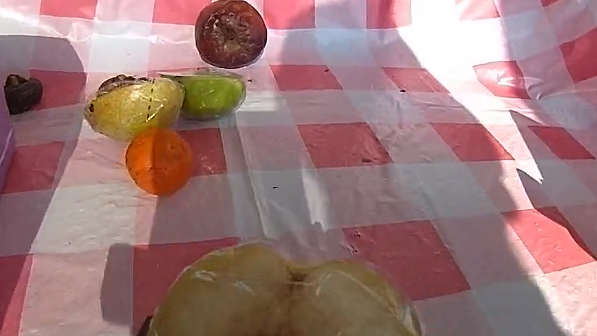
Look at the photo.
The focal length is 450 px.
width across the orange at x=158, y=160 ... 1.6 inches.
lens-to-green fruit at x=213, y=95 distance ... 11.8 inches.
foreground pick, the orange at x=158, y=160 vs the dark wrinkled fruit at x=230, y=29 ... The orange.
